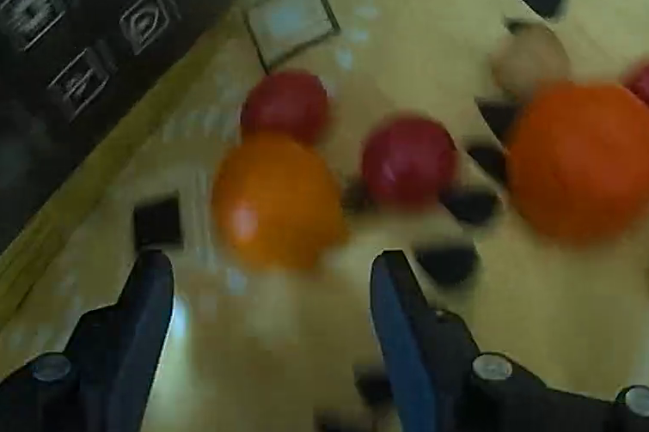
**Question:** right or left: where does the red fruit at column 403, row 150 have to go to get to the orange at column 275, row 202? Answer in JSON.
**Answer:** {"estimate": "left"}

**Question:** Is the red fruit at column 403, row 150 narrow enough to fit between fingers with a 1 centimeter opening? Answer in JSON.
**Answer:** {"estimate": false}

